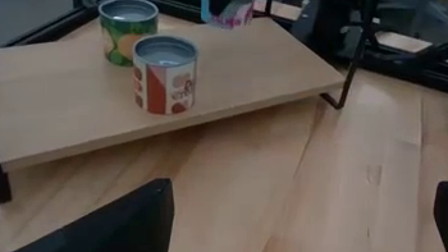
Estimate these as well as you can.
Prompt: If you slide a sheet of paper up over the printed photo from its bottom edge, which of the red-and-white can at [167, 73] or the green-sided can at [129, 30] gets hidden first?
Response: The red-and-white can.

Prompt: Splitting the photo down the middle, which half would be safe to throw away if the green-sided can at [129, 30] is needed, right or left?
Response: Right.

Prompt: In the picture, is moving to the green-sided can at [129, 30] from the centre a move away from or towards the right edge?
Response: Away from.

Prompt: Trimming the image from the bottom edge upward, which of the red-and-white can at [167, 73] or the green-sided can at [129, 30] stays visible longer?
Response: The green-sided can.

